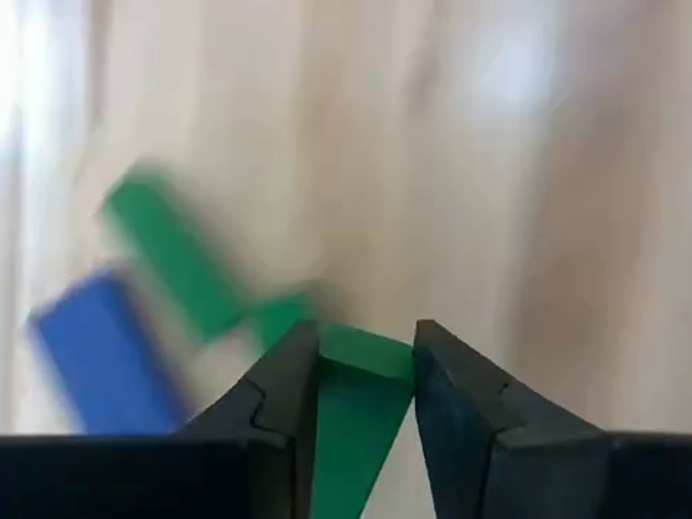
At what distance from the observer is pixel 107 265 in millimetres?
209

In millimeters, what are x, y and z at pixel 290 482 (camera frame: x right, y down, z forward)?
(-8, 30, 63)

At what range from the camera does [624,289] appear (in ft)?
0.547

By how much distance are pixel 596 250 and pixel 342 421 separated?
0.117m

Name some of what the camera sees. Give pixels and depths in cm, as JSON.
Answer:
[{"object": "green block", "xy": [353, 411], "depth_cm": 10.1}]

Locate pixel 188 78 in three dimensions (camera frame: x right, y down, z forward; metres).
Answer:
(-0.067, -0.077, 0.195)

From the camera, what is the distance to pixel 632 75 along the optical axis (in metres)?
0.162

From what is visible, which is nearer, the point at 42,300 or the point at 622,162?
the point at 622,162

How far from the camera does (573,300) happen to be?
170 millimetres

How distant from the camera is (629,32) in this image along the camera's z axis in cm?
16.1

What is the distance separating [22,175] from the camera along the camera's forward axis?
21.5cm

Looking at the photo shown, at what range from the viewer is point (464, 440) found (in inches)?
2.82

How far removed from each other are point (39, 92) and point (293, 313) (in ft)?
0.527

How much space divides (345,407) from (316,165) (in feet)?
0.363

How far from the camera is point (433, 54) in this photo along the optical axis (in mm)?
174

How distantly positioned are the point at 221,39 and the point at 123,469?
0.193 m

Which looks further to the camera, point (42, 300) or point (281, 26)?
point (42, 300)

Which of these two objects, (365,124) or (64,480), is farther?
(365,124)
